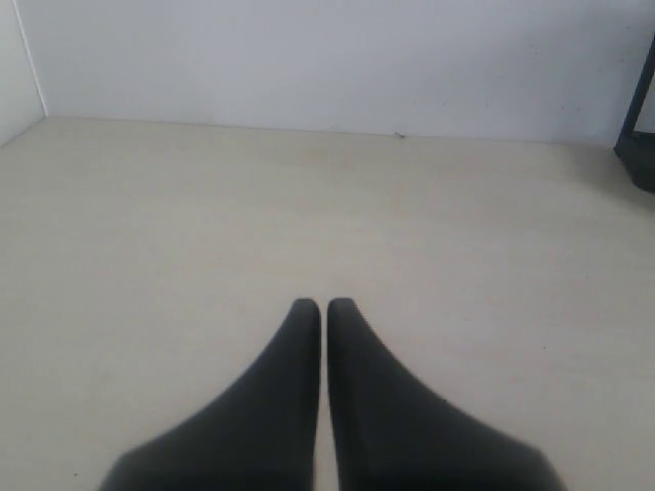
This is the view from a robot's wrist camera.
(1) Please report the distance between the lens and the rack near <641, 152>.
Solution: 56.7 cm
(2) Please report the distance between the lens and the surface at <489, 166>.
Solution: 61.5 cm
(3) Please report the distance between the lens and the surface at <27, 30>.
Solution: 68.1 cm
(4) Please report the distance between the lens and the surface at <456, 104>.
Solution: 66.4 cm
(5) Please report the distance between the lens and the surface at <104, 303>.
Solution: 40.5 cm
